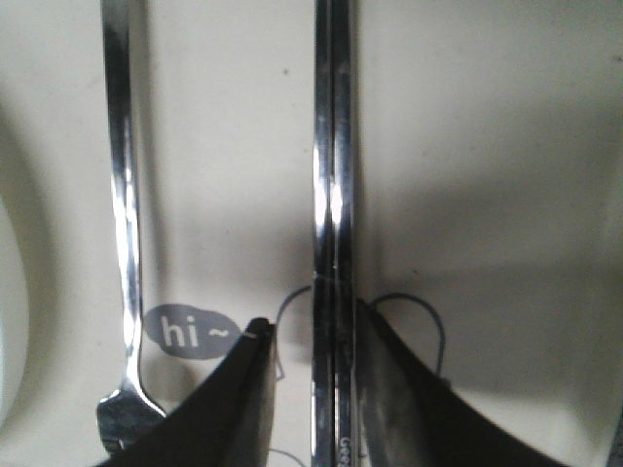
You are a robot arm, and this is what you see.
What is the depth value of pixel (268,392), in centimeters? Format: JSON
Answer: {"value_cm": 10.0}
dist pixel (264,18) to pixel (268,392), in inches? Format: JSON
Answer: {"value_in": 3.4}
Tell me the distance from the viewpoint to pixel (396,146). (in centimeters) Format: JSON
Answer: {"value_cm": 11.9}
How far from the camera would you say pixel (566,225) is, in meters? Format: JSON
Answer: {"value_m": 0.115}
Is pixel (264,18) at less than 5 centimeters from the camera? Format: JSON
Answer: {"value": false}
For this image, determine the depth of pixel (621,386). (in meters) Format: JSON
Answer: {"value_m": 0.124}
